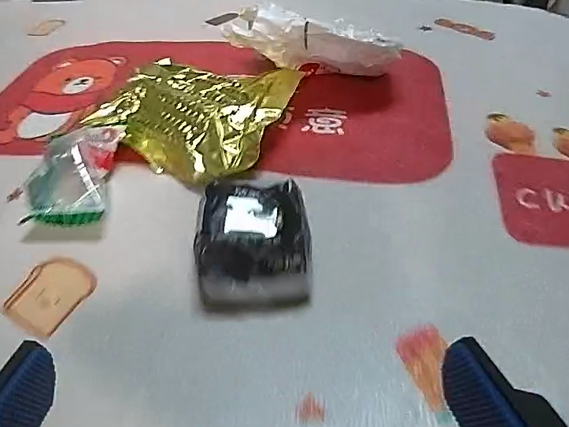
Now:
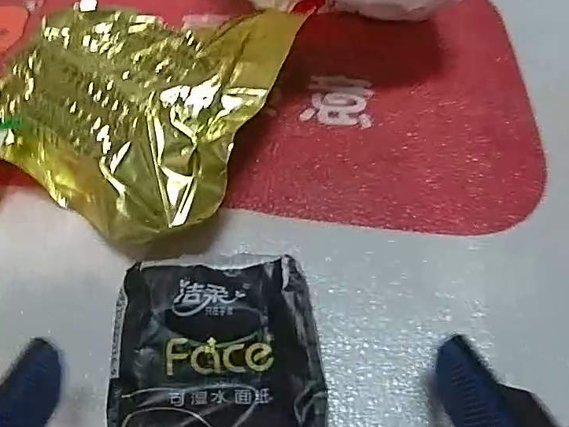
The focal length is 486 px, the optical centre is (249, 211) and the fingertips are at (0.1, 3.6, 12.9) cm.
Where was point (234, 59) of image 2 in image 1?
[263, 94]
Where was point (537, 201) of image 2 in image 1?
[444, 168]
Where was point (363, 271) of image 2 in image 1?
[333, 199]
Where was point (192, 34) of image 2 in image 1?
[237, 81]
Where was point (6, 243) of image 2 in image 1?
[120, 189]
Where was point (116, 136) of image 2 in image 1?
[196, 130]
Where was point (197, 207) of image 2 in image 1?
[243, 162]
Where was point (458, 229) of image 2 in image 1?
[390, 181]
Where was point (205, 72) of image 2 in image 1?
[246, 99]
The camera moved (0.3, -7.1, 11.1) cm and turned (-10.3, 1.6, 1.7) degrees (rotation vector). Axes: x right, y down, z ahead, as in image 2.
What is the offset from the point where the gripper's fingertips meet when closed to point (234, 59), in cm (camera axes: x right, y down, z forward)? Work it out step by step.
Same point in image 1: (263, 94)
Lens distortion: small
With the camera's turn undone = (263, 94) rotated by (10.3, -1.6, -1.7) degrees = (245, -4)
Disparity in y = -4 - 59 = -63 px
Pixels from centre = -4 - 211 = -215 px
Depth = (focal length × move down - pixels from centre × move ahead) / disparity = (486 × (-7.1) - (-215) × 11.1) / (-63) = (-3450.6 - (-2386.5)) / (-63) = -1064.1 / (-63) = 16.9 cm
Right of the camera ≈ -0.6 cm
Down from the camera ≈ -5.4 cm
Offset = (right, down, depth) - fingertips = (-0.6, -5.4, 16.9) - (0.1, 3.6, 12.9) = (-0.7, -9.0, 4.0) cm
Between the fingers? no
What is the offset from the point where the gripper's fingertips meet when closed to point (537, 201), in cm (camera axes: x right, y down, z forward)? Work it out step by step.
Same point in image 1: (444, 168)
Lens distortion: large, but it has little effect on this depth
With the camera's turn undone = (444, 168) rotated by (10.3, -1.6, -1.7) degrees = (432, 73)
Disparity in y = 73 - 201 = -128 px
Pixels from centre = 73 - 211 = -138 px
Depth = (focal length × move down - pixels from centre × move ahead) / disparity = (486 × (-7.1) - (-138) × 11.1) / (-128) = (-3450.6 - (-1531.8)) / (-128) = -1918.8 / (-128) = 15.0 cm
Right of the camera ≈ 10.2 cm
Down from the camera ≈ -0.4 cm
Offset = (right, down, depth) - fingertips = (10.2, -0.4, 15.0) - (0.1, 3.6, 12.9) = (10.1, -4.0, 2.1) cm
Between the fingers? no
